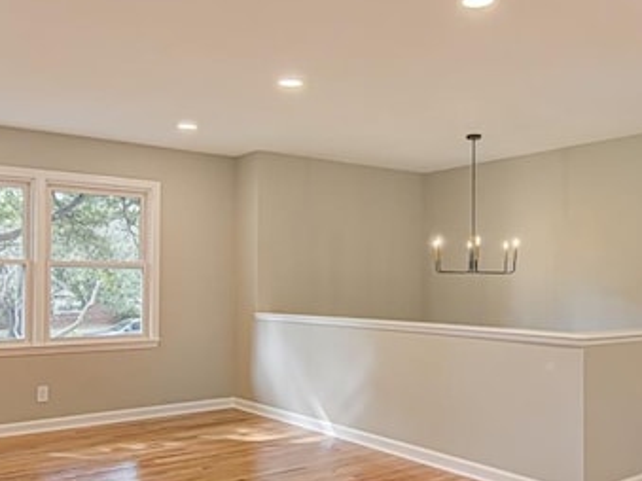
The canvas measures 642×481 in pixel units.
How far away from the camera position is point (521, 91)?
174 inches

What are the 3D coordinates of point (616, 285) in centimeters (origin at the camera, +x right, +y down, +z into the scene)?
(259, 40, 577)

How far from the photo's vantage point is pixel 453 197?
7436 millimetres

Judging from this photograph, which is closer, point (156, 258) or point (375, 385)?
point (375, 385)

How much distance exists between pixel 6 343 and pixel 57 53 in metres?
2.74

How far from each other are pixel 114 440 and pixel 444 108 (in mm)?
3598

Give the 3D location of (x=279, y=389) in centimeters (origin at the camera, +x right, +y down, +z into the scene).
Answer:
(-38, 137, 606)

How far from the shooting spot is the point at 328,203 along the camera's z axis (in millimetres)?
6900

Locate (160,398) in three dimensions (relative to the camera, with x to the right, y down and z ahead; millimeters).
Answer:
(-1502, 1484, 6173)

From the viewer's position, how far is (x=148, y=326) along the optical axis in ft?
20.3

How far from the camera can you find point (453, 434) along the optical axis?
432 centimetres

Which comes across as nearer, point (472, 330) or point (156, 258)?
point (472, 330)

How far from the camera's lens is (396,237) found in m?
7.50

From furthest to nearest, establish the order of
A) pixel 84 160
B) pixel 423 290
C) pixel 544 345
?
pixel 423 290 > pixel 84 160 > pixel 544 345

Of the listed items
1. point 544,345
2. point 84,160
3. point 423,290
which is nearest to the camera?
point 544,345

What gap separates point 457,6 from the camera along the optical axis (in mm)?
3079

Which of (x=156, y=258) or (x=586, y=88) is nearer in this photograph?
(x=586, y=88)

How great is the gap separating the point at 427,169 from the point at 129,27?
4650 mm

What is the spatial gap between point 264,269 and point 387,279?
1.62m

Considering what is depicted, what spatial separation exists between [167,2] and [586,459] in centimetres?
316

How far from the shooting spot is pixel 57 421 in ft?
18.4

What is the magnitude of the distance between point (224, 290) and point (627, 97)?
3960 millimetres

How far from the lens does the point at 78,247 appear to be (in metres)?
5.91
